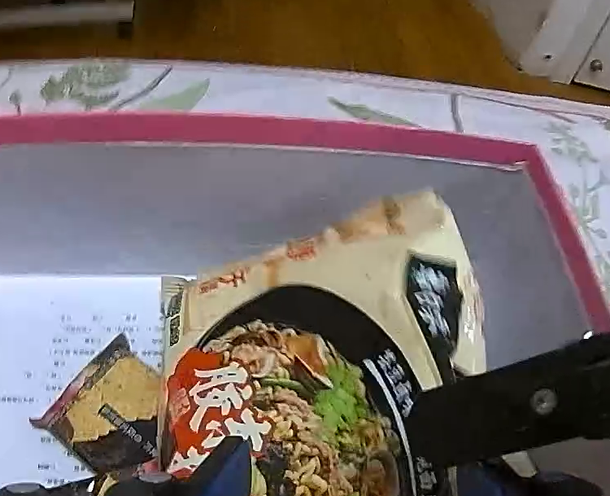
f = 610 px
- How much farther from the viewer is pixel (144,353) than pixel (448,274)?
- About 13.2 centimeters.
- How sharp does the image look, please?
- Somewhat soft and slightly blurry.
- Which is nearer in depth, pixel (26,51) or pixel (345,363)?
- Pixel (345,363).
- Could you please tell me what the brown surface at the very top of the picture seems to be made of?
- It seems to be made of wood, or something with a wood-like finish.
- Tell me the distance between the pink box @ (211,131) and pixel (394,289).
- About 12.7 centimeters.
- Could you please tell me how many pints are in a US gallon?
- There are 8 US pints in a US gallon.
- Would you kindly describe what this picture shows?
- A beige food package with a noodle dish pictured on it sits in a pink-rimmed box with a smaller packet and a sheet of printed paper, with dark gripper parts at the lower edge.
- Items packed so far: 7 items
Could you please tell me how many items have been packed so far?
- So far, 7 items have been packed.
